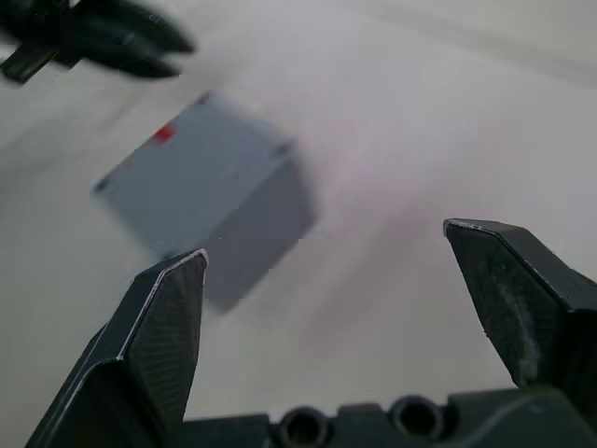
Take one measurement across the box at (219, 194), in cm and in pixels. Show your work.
Physical size ~ 8.7 cm
Edge pixels: (157, 132), (281, 256)
Size in the image = sqrt((281 - 157)**2 + (256 - 132)**2) = 175 px
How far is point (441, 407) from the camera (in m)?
0.059
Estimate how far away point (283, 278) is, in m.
0.188
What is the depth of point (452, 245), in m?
0.102
